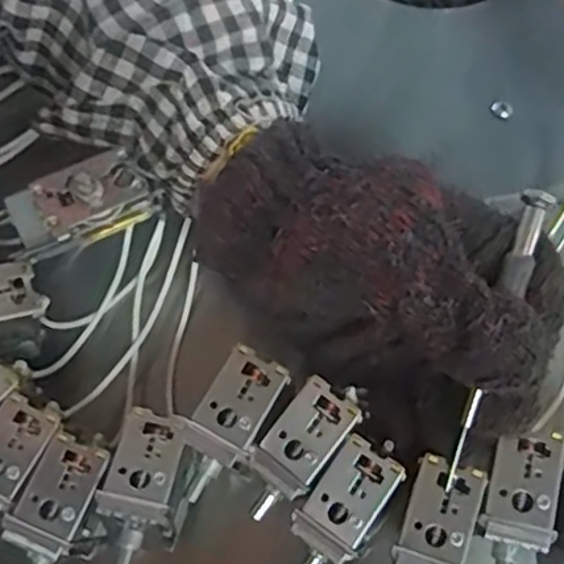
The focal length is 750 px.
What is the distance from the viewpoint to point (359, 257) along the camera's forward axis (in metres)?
0.23

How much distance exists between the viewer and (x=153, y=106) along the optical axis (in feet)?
0.86

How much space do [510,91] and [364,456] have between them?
0.620 ft

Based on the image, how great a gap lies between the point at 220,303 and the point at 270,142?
0.17 metres

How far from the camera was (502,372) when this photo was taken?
21.9cm

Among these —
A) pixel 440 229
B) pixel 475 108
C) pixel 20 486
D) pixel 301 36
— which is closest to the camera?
pixel 440 229

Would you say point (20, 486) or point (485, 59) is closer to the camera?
point (20, 486)

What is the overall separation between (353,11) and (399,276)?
0.19 meters

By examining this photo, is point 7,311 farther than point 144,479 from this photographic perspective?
Yes

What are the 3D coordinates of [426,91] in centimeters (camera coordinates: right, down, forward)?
(6.7, -8.9, 34.9)

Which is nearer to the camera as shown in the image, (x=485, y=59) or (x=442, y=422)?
(x=442, y=422)

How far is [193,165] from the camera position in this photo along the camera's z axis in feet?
0.85

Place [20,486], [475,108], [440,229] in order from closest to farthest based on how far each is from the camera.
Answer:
[440,229] → [20,486] → [475,108]

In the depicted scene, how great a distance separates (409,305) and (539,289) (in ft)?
0.15

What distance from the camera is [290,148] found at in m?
0.25

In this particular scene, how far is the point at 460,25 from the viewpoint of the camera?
355 millimetres

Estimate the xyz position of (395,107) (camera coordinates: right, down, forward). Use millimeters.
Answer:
(53, -82, 350)

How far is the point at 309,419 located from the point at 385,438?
29 mm

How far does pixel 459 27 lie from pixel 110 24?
0.574ft

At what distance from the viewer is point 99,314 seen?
13.09 inches

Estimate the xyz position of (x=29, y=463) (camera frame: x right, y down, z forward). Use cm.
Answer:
(-8.6, 6.2, 26.0)

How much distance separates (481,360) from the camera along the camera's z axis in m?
0.22

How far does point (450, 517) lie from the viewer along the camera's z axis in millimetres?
235
